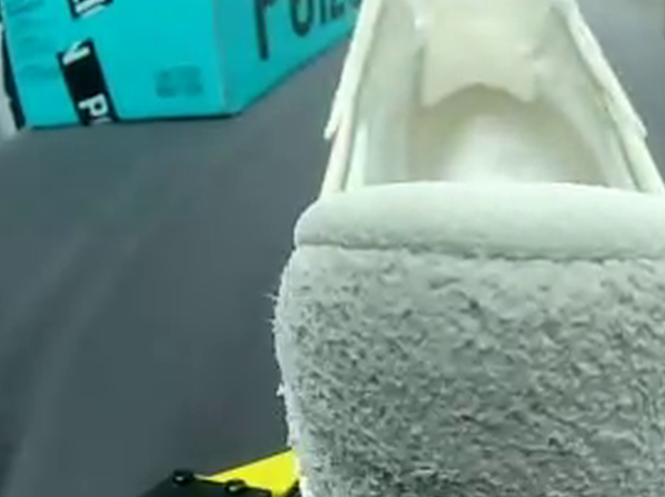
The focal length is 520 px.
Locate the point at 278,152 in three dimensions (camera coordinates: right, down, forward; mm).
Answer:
(-36, -59, 324)

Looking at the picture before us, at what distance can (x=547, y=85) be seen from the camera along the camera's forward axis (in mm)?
130

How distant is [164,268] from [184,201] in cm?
6.0

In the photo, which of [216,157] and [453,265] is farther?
[216,157]

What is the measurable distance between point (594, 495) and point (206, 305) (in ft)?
0.603

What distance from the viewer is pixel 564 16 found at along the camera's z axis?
0.386ft

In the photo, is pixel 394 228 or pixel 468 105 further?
pixel 468 105

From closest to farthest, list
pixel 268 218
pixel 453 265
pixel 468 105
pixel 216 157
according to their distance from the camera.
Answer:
pixel 453 265, pixel 468 105, pixel 268 218, pixel 216 157

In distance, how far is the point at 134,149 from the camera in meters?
0.371

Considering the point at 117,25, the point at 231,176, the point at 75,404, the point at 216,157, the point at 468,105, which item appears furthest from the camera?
the point at 117,25

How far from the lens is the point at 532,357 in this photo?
0.049 meters

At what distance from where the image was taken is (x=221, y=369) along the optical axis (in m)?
0.185

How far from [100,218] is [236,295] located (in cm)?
13.1

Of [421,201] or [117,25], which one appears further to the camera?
[117,25]

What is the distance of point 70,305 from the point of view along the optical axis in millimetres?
230

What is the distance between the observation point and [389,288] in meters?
0.054

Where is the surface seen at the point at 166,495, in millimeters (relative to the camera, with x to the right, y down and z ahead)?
(-30, 39, 77)

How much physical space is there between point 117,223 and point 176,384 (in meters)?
0.136

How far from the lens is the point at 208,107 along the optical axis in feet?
1.271

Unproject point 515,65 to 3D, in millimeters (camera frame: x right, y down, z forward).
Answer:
(49, -52, 134)

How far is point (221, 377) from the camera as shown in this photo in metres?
0.182

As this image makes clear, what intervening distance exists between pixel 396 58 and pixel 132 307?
15.8cm
